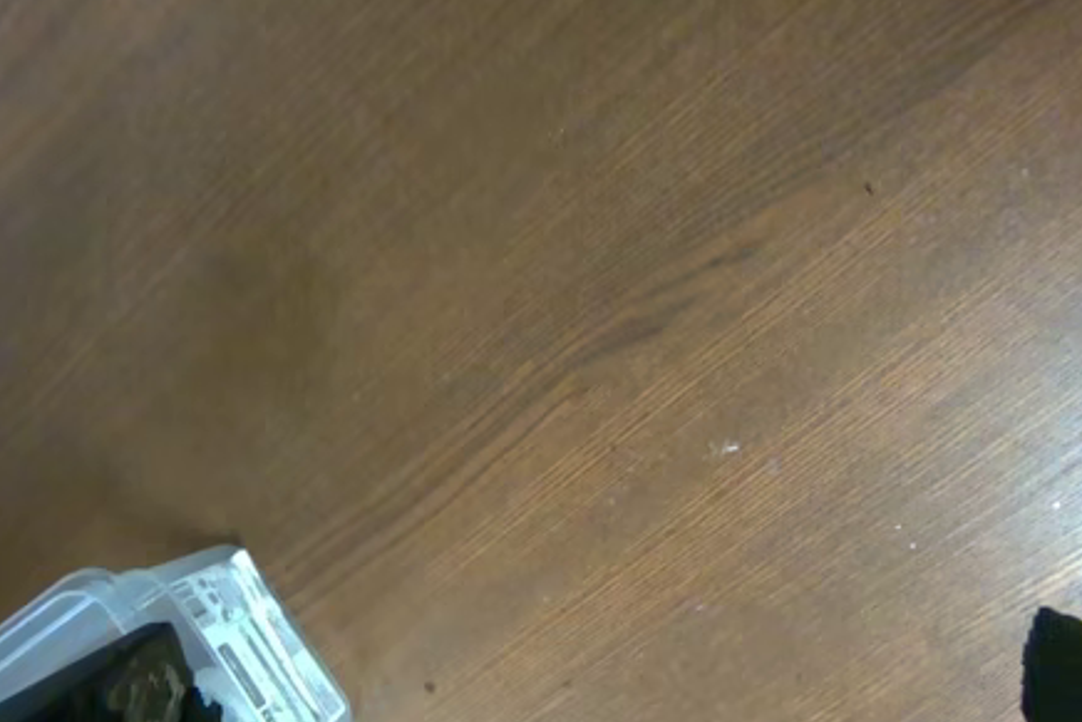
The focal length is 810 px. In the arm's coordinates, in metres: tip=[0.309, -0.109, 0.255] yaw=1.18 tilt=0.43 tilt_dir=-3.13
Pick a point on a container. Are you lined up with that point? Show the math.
Container: pixel (266, 678)
Spot straight below the gripper: (686, 434)
Error right in the image ~ -0.175 m
Error up in the image ~ -0.106 m
Image right, in the arm's axes = (cos(yaw), sin(yaw)) = (cos(1.18), sin(1.18)) = (0.381, 0.925)
Image up, in the arm's axes = (-sin(yaw), cos(yaw)) = (-0.925, 0.381)
Move = error right * image right + error up * image up = -0.175 * (0.381, 0.925) + (-0.106) * (-0.925, 0.381) = (0.031, -0.202) m
Target = tip + move = (0.309, -0.109) + (0.031, -0.202) = (0.340, -0.311) m
Distance to move = sqrt(0.031**2 + (-0.202)**2) = 0.204 m
Lined up (within 0.02 m)? 0.204 >= 0.02, so no
